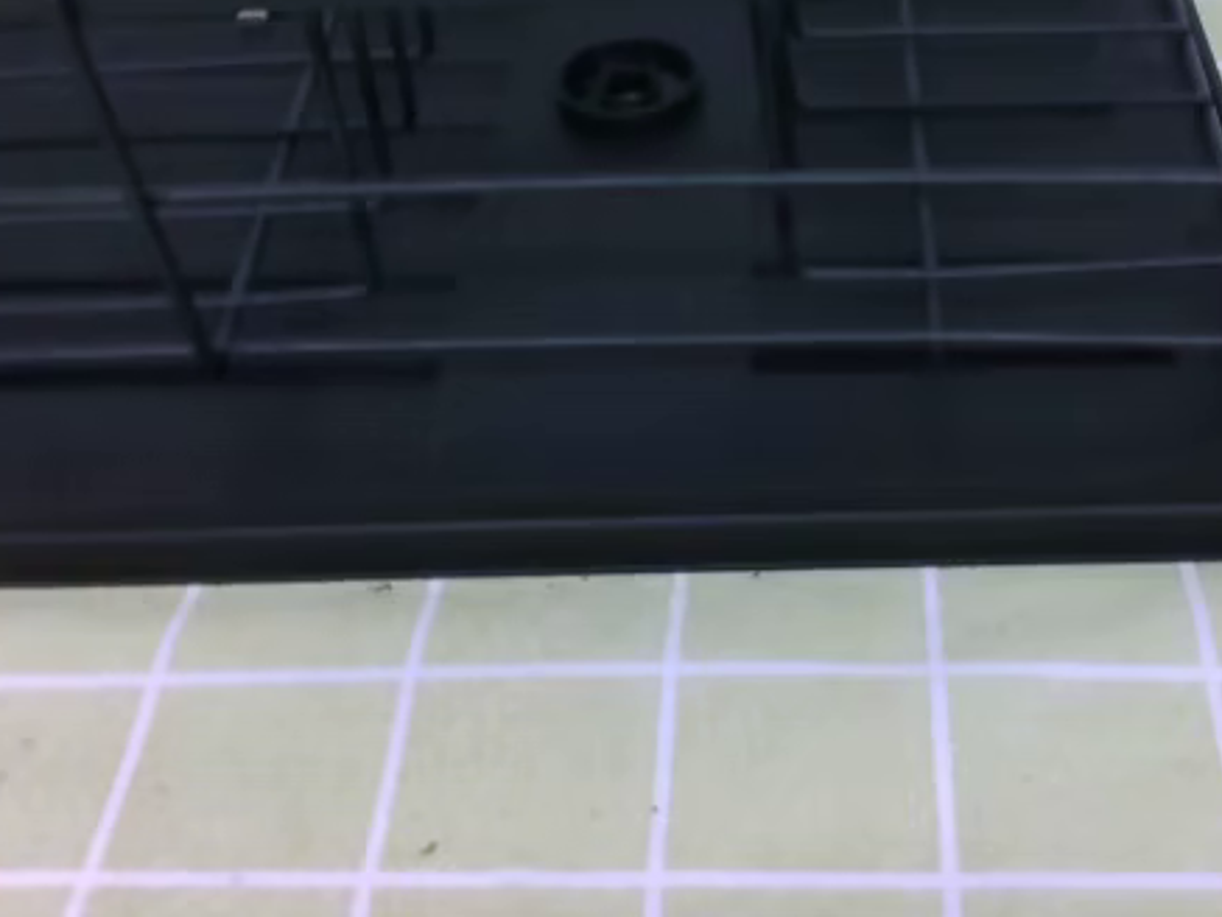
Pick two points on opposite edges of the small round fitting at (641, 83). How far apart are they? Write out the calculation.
Physical size ≈ 3.7 cm
Endpoints: (556, 99), (694, 74)
Size in the image = √((694 - 556)² + (99 - 74)²) = 140 px
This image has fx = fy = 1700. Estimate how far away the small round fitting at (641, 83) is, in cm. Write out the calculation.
Distance = focal length · physical size / size in the image = 1700 · 3.7 / 140 = 44.9 cm
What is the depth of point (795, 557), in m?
0.32
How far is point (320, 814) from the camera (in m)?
0.29
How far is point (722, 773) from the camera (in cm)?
28.9
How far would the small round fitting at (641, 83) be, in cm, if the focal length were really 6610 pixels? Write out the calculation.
Distance = focal length · physical size / size in the image = 6610 · 3.7 / 140 = 174.7 cm
